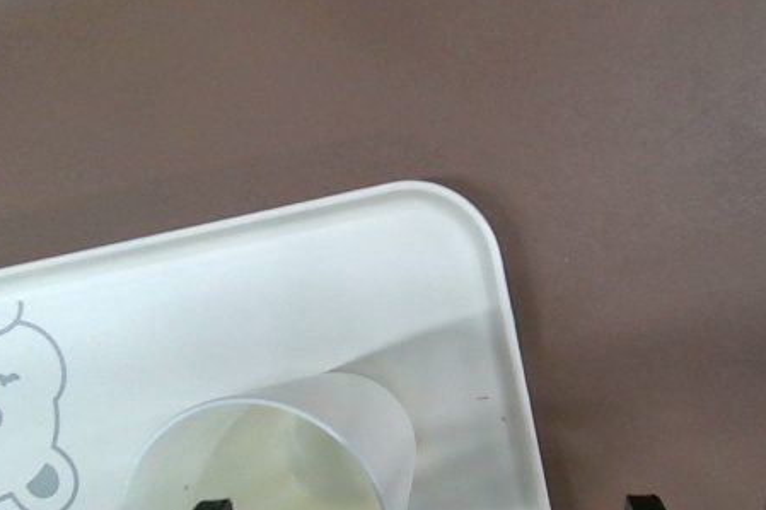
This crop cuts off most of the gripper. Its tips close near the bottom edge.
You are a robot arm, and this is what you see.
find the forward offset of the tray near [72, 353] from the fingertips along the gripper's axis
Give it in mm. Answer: 107
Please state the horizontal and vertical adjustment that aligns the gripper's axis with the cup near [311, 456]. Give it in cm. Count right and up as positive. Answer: [-5.1, -2.4]
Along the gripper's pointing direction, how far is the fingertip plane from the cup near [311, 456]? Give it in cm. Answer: 8.9
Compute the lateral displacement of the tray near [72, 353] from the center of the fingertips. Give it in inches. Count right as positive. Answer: -6.0
